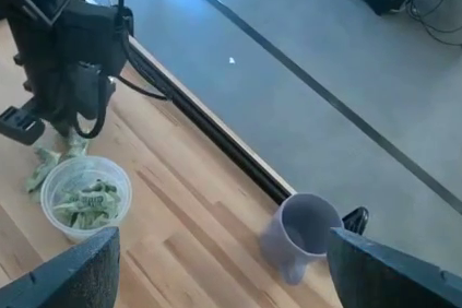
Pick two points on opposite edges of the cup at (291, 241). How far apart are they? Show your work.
Actual span ≈ 11.6 cm
Edges: (269, 264), (329, 204)
Span in pixels = √((329 − 269)² + (264 − 204)²) = 85 px
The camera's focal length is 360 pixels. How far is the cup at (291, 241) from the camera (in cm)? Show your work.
Depth = focal length × actual span ÷ span in pixels = 360 × 11.6 ÷ 85 = 49.1 cm
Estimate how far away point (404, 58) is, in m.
2.253
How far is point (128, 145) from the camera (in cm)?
57.3
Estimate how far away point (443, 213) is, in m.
1.701
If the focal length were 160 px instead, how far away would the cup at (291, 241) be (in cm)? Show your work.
Depth = focal length × actual span ÷ span in pixels = 160 × 11.6 ÷ 85 = 21.8 cm
